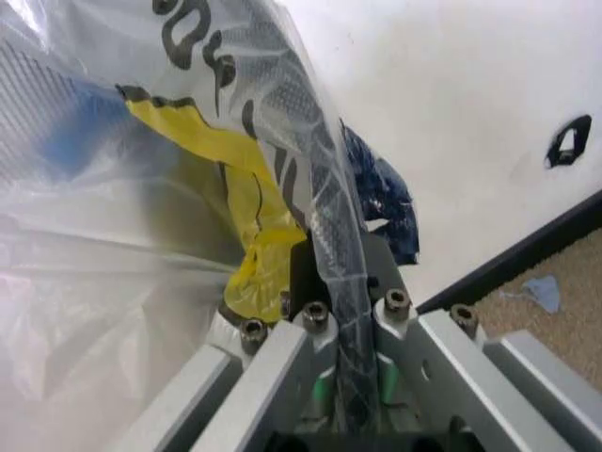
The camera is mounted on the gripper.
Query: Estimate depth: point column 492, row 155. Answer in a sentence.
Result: The estimated depth of point column 492, row 155 from the camera is 40.2 centimeters.
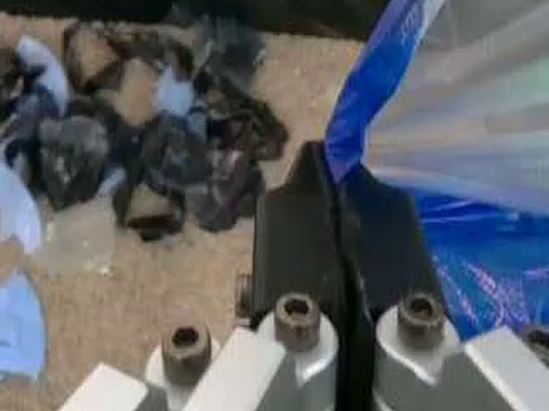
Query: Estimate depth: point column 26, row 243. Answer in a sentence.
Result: The estimated depth of point column 26, row 243 from the camera is 40.6 centimeters.
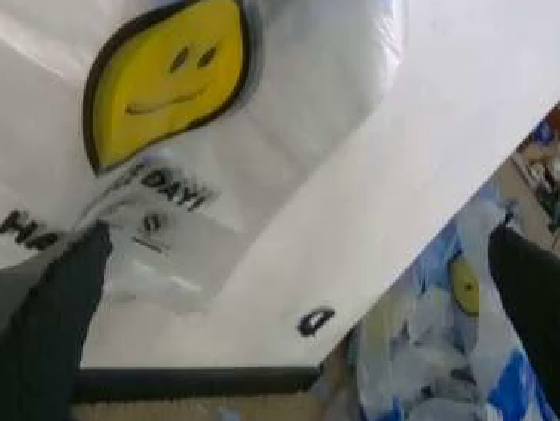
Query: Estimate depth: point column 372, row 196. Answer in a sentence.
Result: The estimated depth of point column 372, row 196 from the camera is 58.7 centimeters.
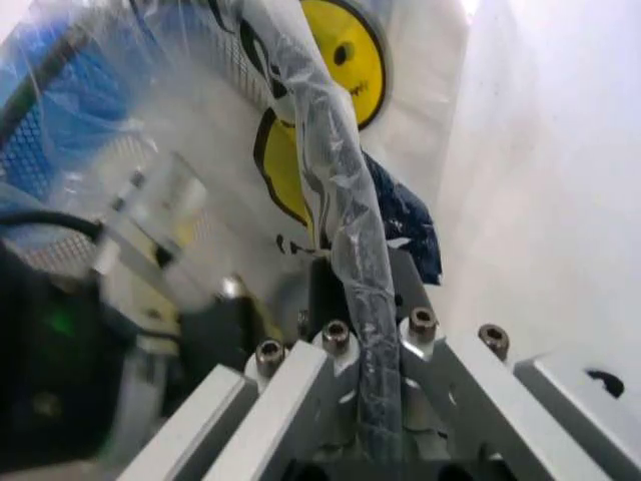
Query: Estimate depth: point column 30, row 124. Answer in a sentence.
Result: The estimated depth of point column 30, row 124 from the camera is 15.2 centimeters.
